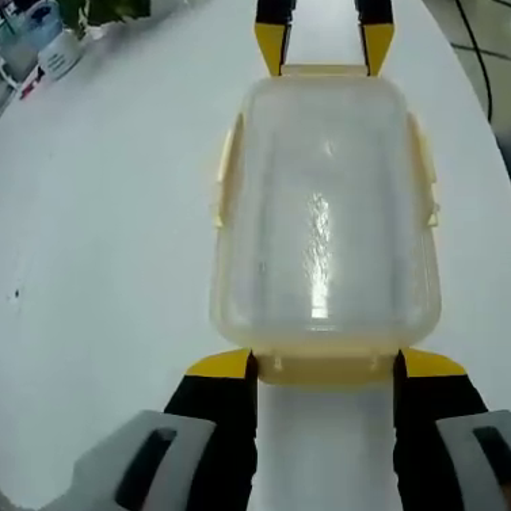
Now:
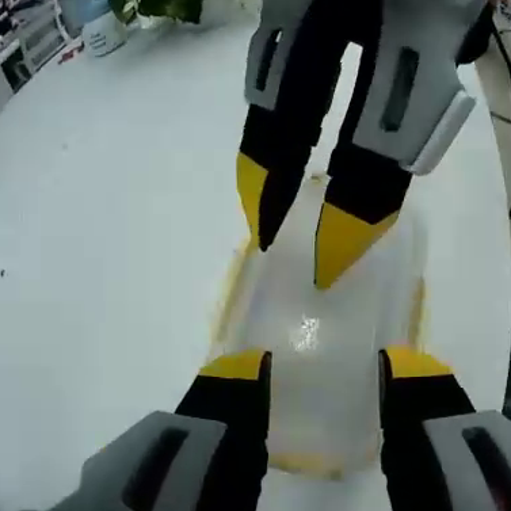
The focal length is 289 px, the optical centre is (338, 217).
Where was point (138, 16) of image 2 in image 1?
[89, 29]
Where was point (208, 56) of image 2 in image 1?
[165, 40]
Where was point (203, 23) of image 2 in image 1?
[153, 15]
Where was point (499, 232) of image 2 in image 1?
[473, 114]
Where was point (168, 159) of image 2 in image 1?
[153, 127]
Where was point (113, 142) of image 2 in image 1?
[96, 135]
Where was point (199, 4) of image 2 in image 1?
out of view
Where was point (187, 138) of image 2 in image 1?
[167, 106]
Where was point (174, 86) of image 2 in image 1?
[141, 72]
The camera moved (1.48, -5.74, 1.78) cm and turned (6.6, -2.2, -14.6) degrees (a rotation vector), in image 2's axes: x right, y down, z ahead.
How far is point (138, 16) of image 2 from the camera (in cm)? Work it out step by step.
In image 1: (89, 29)
Lens distortion: too large to triangulate
Depth ~ 45.3 cm
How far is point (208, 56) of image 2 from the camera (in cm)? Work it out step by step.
In image 1: (165, 40)
Lens distortion: too large to triangulate
Depth ~ 39.4 cm
